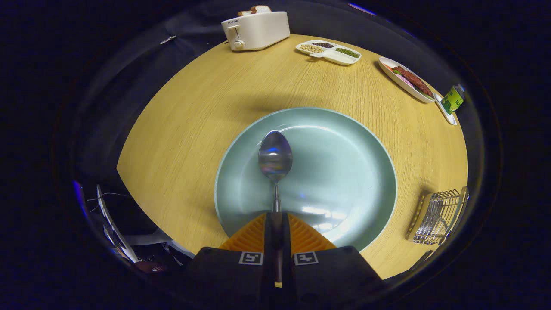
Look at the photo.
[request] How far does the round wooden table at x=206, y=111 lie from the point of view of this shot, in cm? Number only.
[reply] 21.8
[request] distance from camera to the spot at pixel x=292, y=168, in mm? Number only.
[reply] 164
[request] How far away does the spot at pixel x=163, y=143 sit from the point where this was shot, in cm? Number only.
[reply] 21.1
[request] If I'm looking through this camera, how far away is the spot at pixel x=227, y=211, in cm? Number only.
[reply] 14.0
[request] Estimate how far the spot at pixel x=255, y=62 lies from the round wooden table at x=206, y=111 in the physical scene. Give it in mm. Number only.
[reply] 194
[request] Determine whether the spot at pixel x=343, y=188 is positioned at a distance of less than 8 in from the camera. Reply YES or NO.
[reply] YES.
